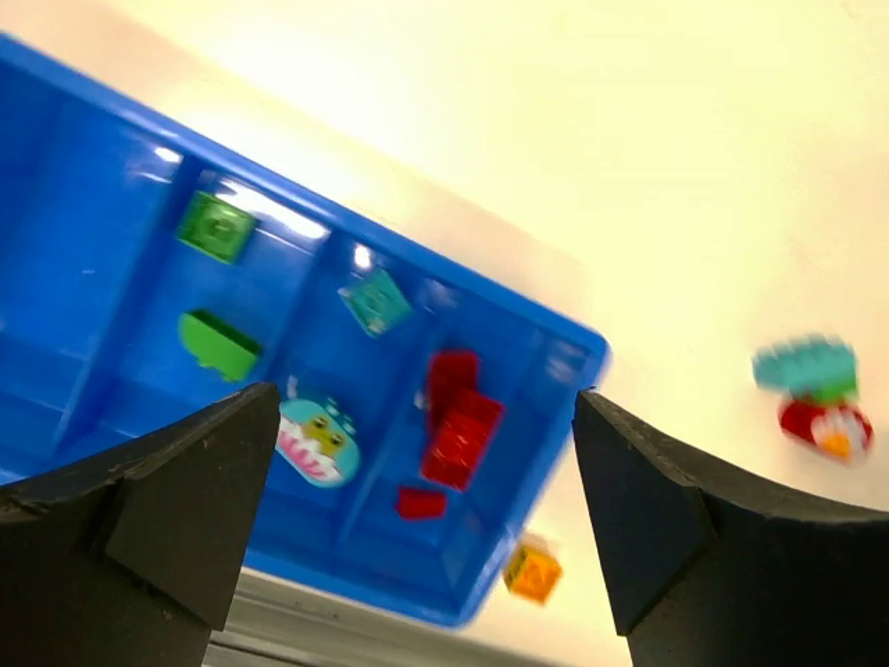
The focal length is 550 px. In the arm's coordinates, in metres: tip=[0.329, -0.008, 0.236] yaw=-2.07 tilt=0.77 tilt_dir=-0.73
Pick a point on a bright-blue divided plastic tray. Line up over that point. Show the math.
Bright-blue divided plastic tray: pixel (100, 174)
Spot straight below the gripper: (368, 321)
Offset right in the image ≈ -0.156 m
Offset up in the image ≈ 0.088 m
Image right, in the arm's axes = (cos(yaw), sin(yaw)) = (cos(-2.07), sin(-2.07)) = (-0.479, -0.878)
Image up, in the arm's axes = (-sin(yaw), cos(yaw)) = (0.878, -0.479)
Move = offset right × image right + offset up × image up = -0.156 × (-0.479, -0.878) + 0.088 × (0.878, -0.479) = (0.152, 0.095) m
New position = tip + move = (0.329, -0.008) + (0.152, 0.095) = (0.481, 0.087) m
Distance to move = √(0.152² + 0.095²) = 0.179 m
Lined up before the move (within 0.02 m)? 0.179 ≥ 0.02, so no
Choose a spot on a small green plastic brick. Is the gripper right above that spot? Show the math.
Small green plastic brick: pixel (214, 228)
Spot straight below the gripper: (368, 321)
Offset right in the image ≈ -0.090 m
Offset up in the image ≈ 0.056 m
Image right, in the arm's axes = (cos(yaw), sin(yaw)) = (cos(-2.07), sin(-2.07)) = (-0.479, -0.878)
Image up, in the arm's axes = (-sin(yaw), cos(yaw)) = (0.878, -0.479)
Move = offset right × image right + offset up × image up = -0.090 × (-0.479, -0.878) + 0.056 × (0.878, -0.479) = (0.092, 0.052) m
New position = tip + move = (0.329, -0.008) + (0.092, 0.052) = (0.421, 0.044) m
Distance to move = √(0.092² + 0.052²) = 0.106 m
Lined up (within 0.02 m)? 0.106 ≥ 0.02, so no
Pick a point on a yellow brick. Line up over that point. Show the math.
Yellow brick: pixel (532, 573)
Spot straight below the gripper: (368, 321)
Offset right in the image ≈ 0.119 m
Offset up in the image ≈ -0.191 m
Image right, in the arm's axes = (cos(yaw), sin(yaw)) = (cos(-2.07), sin(-2.07)) = (-0.479, -0.878)
Image up, in the arm's axes = (-sin(yaw), cos(yaw)) = (0.878, -0.479)
Move = offset right × image right + offset up × image up = 0.119 × (-0.479, -0.878) + (-0.191) × (0.878, -0.479) = (-0.225, -0.013) m
New position = tip + move = (0.329, -0.008) + (-0.225, -0.013) = (0.104, -0.021) m
Distance to move = √((-0.225)² + (-0.013)²) = 0.225 m
Lined up before the move (within 0.02 m)? 0.225 ≥ 0.02, so no
